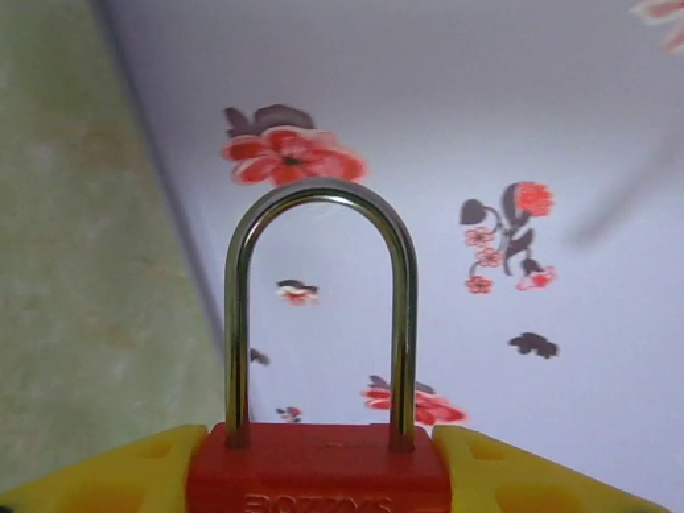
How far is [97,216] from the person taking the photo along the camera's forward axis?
36.5 centimetres

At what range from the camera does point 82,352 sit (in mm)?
368

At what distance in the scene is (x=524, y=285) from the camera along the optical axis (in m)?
0.442

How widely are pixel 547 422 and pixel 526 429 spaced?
0.027 meters

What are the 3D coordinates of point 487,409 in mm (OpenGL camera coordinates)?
(159, -167, -573)

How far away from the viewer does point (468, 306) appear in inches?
18.76

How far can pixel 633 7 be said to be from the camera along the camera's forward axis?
0.291 metres

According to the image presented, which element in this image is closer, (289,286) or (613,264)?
(613,264)

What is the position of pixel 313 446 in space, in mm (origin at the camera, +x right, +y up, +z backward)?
(-5, -30, -82)

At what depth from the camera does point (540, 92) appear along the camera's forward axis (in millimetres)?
334

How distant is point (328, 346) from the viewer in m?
0.574

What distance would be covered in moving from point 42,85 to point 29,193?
0.066 meters

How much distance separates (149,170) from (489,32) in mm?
273

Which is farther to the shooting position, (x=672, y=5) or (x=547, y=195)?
(x=547, y=195)

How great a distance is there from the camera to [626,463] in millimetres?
569

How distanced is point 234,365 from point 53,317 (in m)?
0.309

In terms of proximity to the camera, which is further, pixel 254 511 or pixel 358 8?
pixel 358 8
